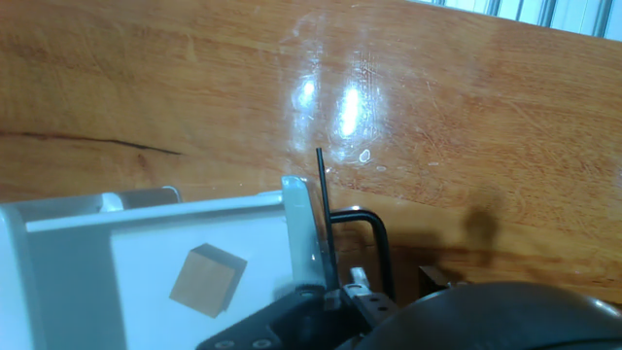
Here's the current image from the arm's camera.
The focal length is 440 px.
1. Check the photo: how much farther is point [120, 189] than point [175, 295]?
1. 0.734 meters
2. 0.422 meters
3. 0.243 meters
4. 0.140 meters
4
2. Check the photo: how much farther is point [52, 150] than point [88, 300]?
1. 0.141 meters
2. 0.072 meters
1
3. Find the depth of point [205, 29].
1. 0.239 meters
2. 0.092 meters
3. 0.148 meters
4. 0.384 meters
4
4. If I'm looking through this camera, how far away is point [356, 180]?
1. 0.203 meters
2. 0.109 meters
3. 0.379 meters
3
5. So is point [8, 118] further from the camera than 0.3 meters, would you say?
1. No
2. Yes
2
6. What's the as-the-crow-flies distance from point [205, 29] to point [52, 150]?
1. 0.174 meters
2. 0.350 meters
1
